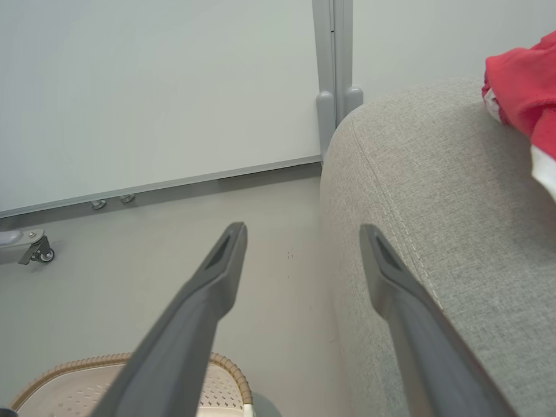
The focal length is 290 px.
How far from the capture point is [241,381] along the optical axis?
29.8cm

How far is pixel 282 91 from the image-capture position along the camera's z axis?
0.65m

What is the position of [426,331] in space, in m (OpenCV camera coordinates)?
(0.034, 0.028, 0.062)

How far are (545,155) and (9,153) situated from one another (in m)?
0.98

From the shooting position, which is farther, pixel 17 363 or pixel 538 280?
pixel 17 363

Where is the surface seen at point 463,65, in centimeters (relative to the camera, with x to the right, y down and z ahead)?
(40.7, -31.5, 61.3)

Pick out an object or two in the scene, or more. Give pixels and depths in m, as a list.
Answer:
- cushion [471, 260]: 0.149 m
- grey post [335, 57]: 0.607 m

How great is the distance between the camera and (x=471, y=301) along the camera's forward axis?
137 mm

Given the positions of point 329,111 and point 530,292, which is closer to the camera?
point 530,292

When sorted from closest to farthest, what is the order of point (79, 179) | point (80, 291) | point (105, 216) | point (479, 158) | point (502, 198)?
point (502, 198)
point (479, 158)
point (80, 291)
point (79, 179)
point (105, 216)

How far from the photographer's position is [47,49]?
0.58 m

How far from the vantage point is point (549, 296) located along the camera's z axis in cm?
12.0

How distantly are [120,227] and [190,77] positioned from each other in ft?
1.50

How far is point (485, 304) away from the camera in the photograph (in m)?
0.13

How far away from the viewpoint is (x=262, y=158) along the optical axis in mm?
747

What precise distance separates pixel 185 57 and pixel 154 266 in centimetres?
45.8

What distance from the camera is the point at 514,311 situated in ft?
0.41

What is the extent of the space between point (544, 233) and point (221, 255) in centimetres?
16.6
